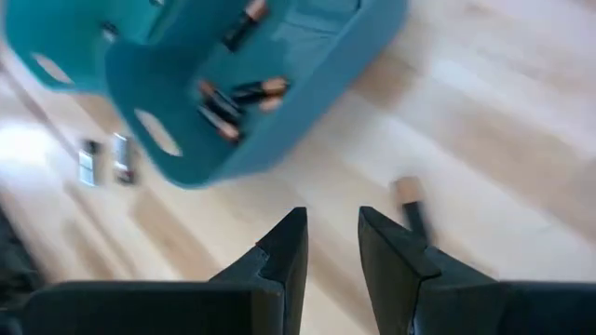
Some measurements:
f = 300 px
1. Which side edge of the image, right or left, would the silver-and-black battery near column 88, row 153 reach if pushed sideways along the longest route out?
right
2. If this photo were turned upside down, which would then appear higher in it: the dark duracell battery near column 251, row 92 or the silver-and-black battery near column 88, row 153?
the silver-and-black battery
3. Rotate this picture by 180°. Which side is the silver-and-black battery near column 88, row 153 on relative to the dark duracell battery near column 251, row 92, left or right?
right
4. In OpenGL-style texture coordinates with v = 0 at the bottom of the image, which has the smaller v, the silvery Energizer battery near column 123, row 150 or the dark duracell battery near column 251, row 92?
the silvery Energizer battery
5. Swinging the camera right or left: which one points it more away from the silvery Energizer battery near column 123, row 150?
right
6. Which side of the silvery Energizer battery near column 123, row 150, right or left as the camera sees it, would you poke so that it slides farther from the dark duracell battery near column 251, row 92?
right
